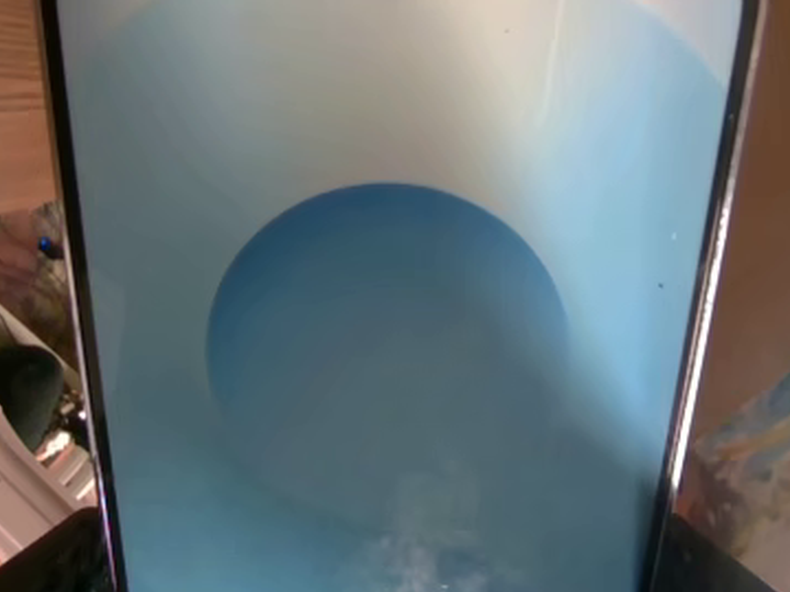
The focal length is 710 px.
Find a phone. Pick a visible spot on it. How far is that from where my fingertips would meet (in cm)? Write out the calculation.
Where the fingertips would meet: pixel (373, 547), depth: about 9.5 cm
Phone: pixel (396, 104), depth: about 7.4 cm
Ahead = object depth - fingertip depth = 7.4 - 9.5 = -2.1 cm
Right of the fingertips: about 0.3 cm
Down from the fingertips: about -5.4 cm
Distance = sqrt(ahead^2 + right^2 + down^2) = sqrt((-2.1)^2 + 0.3^2 + (-5.4)^2) = 5.8 cm
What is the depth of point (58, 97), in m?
0.074
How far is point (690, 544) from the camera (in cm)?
8.2
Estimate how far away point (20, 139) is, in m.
0.625
